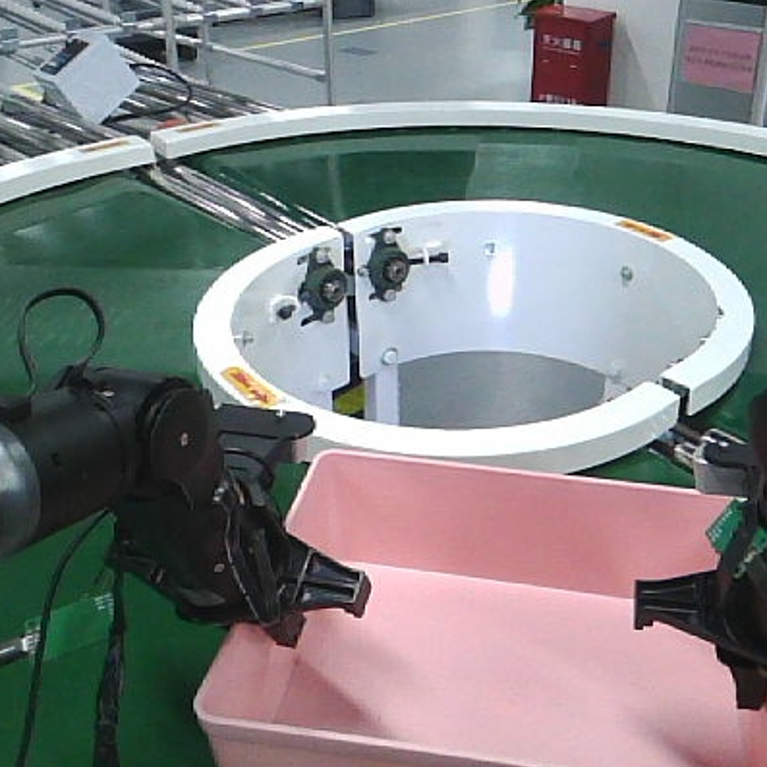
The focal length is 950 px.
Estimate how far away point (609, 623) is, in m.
0.698
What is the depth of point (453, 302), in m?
1.398
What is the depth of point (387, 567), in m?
0.743
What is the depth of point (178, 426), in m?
0.430
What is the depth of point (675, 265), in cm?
121.1
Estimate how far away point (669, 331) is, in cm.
123.8
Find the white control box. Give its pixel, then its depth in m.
(82, 70), 1.990 m
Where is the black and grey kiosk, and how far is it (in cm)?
(737, 43), 332.0 cm
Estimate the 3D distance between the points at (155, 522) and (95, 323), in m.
0.713
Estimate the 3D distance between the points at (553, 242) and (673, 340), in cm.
22.3
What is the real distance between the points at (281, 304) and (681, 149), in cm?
88.8
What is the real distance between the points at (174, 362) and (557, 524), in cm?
51.2
